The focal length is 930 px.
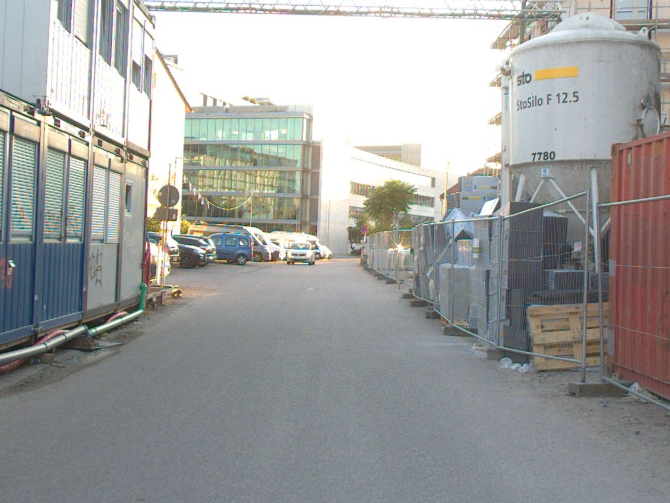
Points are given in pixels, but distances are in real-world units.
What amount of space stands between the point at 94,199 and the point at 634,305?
8612mm

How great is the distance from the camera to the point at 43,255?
40.4 ft

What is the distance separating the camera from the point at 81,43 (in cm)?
1379

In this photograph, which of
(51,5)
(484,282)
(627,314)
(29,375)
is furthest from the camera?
(484,282)

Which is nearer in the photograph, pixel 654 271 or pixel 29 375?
pixel 654 271

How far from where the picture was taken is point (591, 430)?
8317 mm

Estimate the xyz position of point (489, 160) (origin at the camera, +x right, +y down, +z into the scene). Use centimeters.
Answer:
(833, -469, 4969)

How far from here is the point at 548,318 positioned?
11710 millimetres

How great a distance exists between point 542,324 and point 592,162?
325 cm

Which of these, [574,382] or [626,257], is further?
[574,382]

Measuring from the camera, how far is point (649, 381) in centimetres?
962

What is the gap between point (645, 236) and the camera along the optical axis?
385 inches

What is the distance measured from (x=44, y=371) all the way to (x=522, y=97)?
26.9 ft

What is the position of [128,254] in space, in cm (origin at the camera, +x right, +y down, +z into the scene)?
(-388, 6, 1754)

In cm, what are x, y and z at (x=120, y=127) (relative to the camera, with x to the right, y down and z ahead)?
(-376, -208, 1632)

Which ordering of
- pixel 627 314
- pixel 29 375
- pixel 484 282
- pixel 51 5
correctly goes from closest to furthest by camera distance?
pixel 627 314, pixel 29 375, pixel 51 5, pixel 484 282

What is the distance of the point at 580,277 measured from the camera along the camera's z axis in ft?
41.6

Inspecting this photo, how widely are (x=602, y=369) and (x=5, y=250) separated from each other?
24.1 feet

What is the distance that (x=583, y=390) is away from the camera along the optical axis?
1089 cm

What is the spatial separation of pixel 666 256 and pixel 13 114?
24.1 feet

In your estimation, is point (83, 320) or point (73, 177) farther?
point (83, 320)

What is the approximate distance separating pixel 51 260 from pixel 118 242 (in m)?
4.16

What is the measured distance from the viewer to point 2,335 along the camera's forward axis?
10763 millimetres
